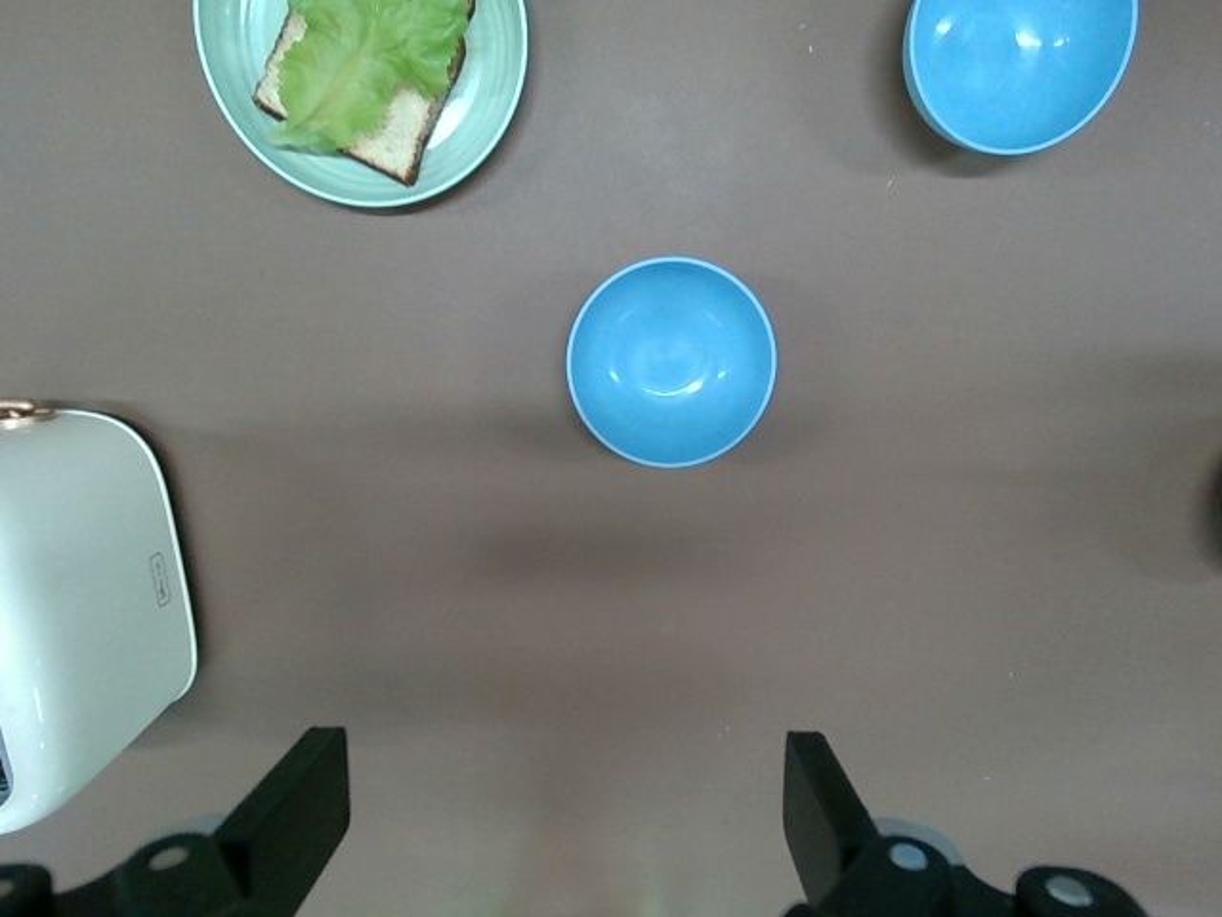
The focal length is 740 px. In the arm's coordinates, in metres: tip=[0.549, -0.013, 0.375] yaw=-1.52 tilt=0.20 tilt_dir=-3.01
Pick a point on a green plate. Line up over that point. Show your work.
Green plate: at (487, 115)
Where the gripper would land: (592, 418)
Gap right in the image ≈ -0.063 m
Gap up in the image ≈ 0.190 m
Image right, in the arm's axes = (cos(yaw), sin(yaw)) = (cos(-1.52), sin(-1.52)) = (0.051, -0.999)
Image up, in the arm's axes = (-sin(yaw), cos(yaw)) = (0.999, 0.051)
Move = gap right * image right + gap up * image up = -0.063 * (0.051, -0.999) + 0.190 * (0.999, 0.051) = (0.187, 0.073) m
New position = tip + move = (0.549, -0.013) + (0.187, 0.073) = (0.736, 0.060) m
Length of the move = sqrt(0.187^2 + 0.073^2) = 0.201 m
Lined up before moving (within 0.02 m)? 0.201 >= 0.02, so no
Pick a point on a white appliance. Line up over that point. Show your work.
White appliance: at (88, 614)
Where the gripper would land: (592, 418)
Gap right in the image ≈ -0.305 m
Gap up in the image ≈ -0.099 m
Image right, in the arm's axes = (cos(yaw), sin(yaw)) = (cos(-1.52), sin(-1.52)) = (0.051, -0.999)
Image up, in the arm's axes = (-sin(yaw), cos(yaw)) = (0.999, 0.051)
Move = gap right * image right + gap up * image up = -0.305 * (0.051, -0.999) + (-0.099) * (0.999, 0.051) = (-0.114, 0.300) m
New position = tip + move = (0.549, -0.013) + (-0.114, 0.300) = (0.435, 0.287) m
Length of the move = sqrt((-0.114)^2 + 0.300^2) = 0.321 m
Lined up before moving (within 0.02 m)? 0.321 >= 0.02, so no
